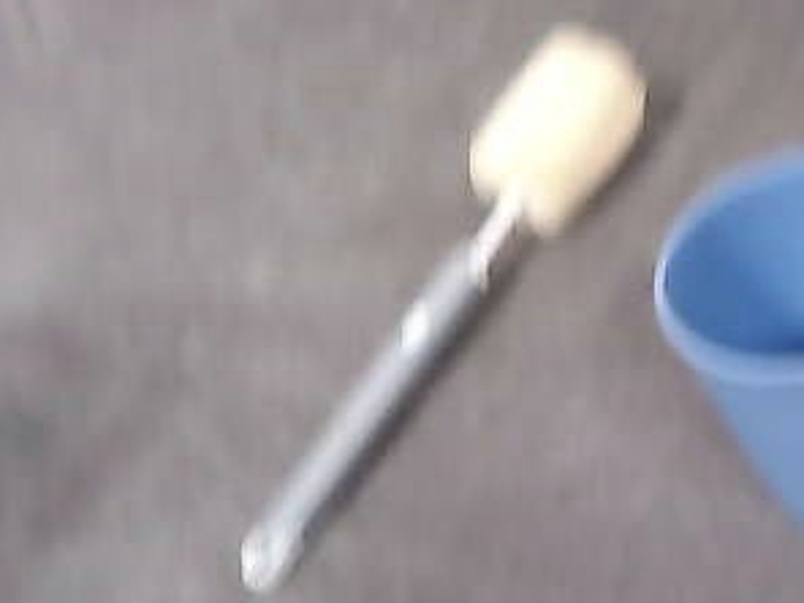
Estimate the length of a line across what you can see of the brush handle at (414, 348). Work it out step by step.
Real size ~ 19.3 cm
Endpoints: (244, 585), (517, 206)
Size in the image = sqrt((517 - 244)**2 + (585 - 206)**2) = 467 px
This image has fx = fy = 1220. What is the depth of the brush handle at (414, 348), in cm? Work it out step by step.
Distance from the camera = focal length * real size / size in the image = 1220 * 19.3 / 467 = 50.4 cm
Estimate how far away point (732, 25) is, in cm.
57.0
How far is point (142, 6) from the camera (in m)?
0.785
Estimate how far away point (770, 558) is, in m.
0.408
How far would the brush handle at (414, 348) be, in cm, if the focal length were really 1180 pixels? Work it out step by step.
Distance from the camera = focal length * real size / size in the image = 1180 * 19.3 / 467 = 48.8 cm
